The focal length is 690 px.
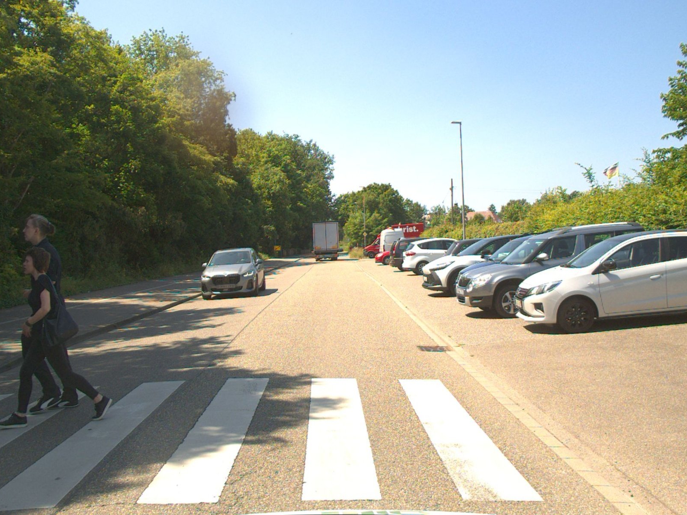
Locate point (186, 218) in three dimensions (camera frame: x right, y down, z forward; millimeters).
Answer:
(-10707, -2565, 47330)

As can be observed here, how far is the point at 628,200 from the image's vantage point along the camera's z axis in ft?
68.2

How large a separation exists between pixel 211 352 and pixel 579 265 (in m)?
6.19

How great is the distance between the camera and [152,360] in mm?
10036

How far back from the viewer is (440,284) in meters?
19.9

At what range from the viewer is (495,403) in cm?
691

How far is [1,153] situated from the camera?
22650mm

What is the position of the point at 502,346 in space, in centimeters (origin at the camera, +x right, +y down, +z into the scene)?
(241, 129, 1053)

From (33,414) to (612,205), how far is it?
755 inches

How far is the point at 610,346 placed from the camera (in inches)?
381

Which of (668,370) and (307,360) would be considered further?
(307,360)

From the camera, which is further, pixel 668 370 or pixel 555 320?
pixel 555 320

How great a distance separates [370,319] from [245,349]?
4.91 meters

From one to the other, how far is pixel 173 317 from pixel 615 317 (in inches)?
406

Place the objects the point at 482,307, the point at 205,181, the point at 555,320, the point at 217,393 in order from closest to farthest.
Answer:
1. the point at 217,393
2. the point at 555,320
3. the point at 482,307
4. the point at 205,181

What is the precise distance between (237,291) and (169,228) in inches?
775

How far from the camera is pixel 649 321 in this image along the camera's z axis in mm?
11883

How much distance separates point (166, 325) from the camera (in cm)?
1502

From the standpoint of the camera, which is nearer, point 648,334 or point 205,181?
point 648,334

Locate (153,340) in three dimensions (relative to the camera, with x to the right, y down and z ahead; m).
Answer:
(-3.37, 1.42, 12.33)

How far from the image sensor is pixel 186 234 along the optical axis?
4868 centimetres

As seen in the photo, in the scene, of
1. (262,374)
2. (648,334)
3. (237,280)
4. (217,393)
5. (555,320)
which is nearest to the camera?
(217,393)

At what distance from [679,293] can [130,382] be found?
859 cm
